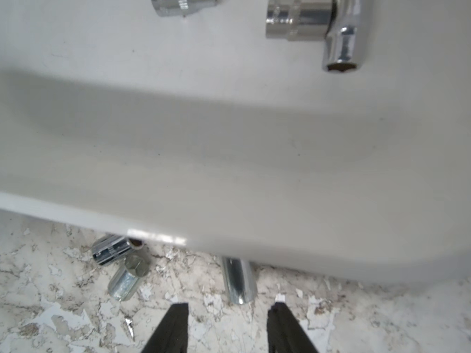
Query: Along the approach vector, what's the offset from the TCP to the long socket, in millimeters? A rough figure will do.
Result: Around 33 mm
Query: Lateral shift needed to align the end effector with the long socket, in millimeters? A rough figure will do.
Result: Right 9 mm
